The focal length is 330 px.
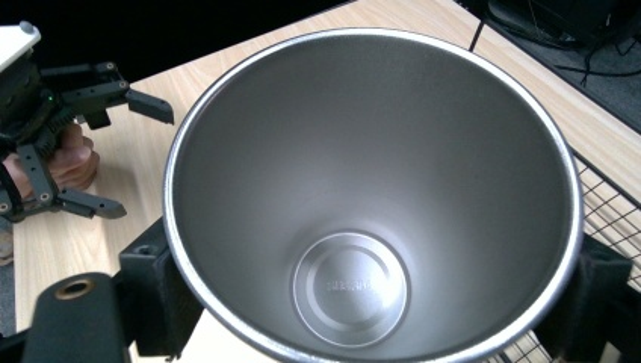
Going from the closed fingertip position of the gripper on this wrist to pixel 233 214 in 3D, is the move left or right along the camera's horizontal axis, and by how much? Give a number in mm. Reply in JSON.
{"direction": "left", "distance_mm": 31}

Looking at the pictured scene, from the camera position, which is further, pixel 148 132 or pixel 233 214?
pixel 148 132

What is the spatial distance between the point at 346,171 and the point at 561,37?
1.677 m

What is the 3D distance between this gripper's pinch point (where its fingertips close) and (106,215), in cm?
21.3

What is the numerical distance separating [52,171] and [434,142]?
0.319 m

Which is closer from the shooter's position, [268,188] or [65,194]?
[268,188]

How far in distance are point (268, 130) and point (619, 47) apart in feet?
5.935

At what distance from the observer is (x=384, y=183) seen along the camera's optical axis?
0.370 ft

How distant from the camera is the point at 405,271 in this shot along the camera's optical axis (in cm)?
11.6

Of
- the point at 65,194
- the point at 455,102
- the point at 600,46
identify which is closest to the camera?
the point at 455,102

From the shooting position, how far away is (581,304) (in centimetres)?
6.1

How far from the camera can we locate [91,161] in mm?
315

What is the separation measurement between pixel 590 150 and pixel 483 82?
35.4cm

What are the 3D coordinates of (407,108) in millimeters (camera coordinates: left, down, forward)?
(-23, -19, 84)

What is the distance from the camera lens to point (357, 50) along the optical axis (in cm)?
7.7

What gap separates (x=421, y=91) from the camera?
7.9 cm

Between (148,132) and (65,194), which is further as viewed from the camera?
(148,132)

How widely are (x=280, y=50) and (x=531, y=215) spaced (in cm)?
6.2

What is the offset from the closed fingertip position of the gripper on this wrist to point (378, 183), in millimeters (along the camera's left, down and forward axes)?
(-12, -8, 2)

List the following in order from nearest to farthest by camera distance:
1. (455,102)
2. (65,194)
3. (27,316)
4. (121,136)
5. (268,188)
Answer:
(455,102), (268,188), (65,194), (27,316), (121,136)

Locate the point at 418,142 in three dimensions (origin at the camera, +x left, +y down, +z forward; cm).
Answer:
(-2.7, -1.1, 9.0)

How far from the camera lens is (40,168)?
23.3 cm

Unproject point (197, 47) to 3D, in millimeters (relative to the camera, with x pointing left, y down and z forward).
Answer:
(337, -373, 903)

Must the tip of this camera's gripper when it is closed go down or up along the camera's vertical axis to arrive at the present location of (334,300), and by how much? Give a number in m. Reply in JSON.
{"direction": "down", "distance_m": 0.033}

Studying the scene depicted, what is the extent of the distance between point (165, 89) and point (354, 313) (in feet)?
1.289

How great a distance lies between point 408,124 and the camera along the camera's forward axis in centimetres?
8.7

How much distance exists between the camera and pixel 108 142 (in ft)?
1.205
